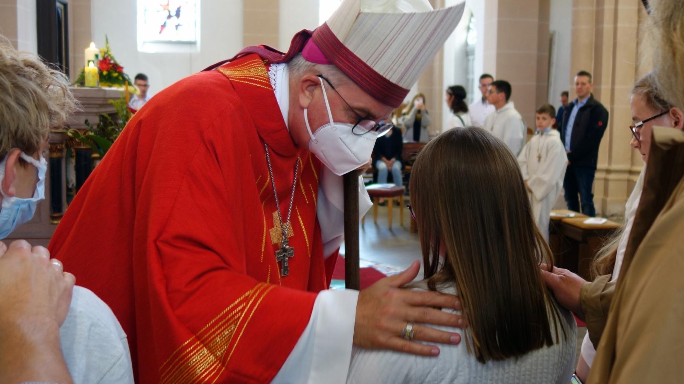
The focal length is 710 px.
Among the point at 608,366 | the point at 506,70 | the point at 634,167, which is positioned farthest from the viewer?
the point at 506,70

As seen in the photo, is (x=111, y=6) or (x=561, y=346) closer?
(x=561, y=346)

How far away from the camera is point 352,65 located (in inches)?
70.6

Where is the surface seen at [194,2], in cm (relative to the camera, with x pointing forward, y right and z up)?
(1506, -314, 406)

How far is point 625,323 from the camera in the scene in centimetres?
84

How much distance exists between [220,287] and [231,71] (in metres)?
0.67

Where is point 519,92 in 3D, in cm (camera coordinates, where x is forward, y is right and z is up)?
(998, 252, 141)

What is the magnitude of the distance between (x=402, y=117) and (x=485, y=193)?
11.6 meters

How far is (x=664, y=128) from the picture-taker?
0.81 meters

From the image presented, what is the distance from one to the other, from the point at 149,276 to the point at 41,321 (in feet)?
1.61

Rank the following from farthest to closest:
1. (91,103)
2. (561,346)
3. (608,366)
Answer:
(91,103)
(561,346)
(608,366)

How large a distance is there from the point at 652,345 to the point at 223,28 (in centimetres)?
1453

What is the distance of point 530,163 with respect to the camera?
6.79 meters

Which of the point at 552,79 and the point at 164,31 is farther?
the point at 164,31

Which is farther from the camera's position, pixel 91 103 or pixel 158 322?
pixel 91 103

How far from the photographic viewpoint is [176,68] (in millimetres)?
14675

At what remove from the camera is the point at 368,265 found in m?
6.78

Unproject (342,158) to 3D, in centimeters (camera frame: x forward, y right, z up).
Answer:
(183, 0, 9)

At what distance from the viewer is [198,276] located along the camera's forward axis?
1398 millimetres

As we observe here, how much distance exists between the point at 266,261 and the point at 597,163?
7405 mm

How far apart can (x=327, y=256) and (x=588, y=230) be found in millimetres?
3938

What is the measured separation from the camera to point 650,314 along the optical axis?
0.79 metres

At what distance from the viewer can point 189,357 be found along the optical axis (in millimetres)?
1378
